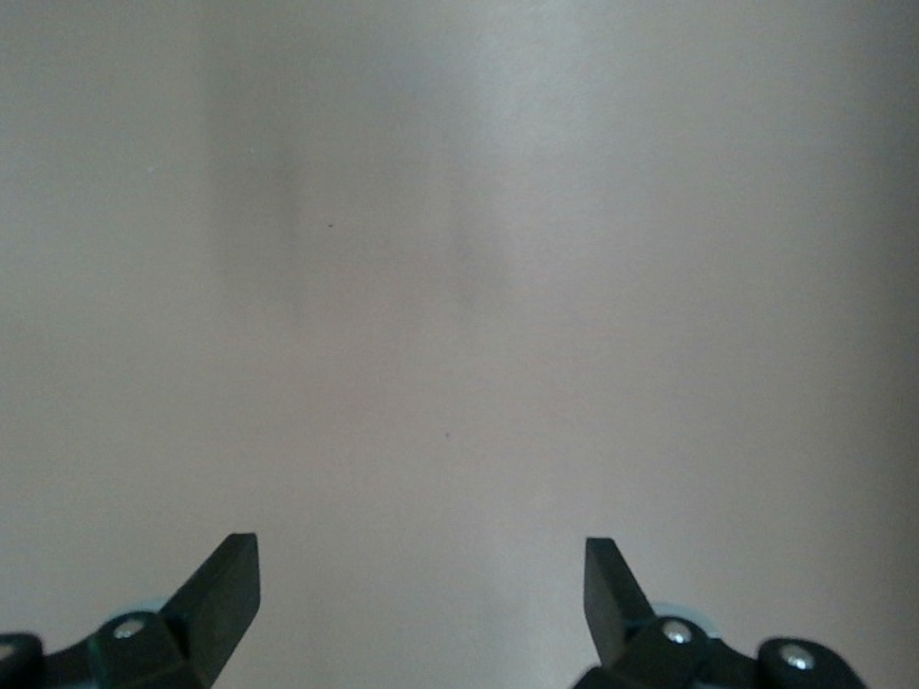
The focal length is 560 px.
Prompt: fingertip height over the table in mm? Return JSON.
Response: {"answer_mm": 163}

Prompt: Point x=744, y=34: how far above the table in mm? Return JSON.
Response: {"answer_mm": 0}

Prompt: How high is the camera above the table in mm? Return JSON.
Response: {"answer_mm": 327}

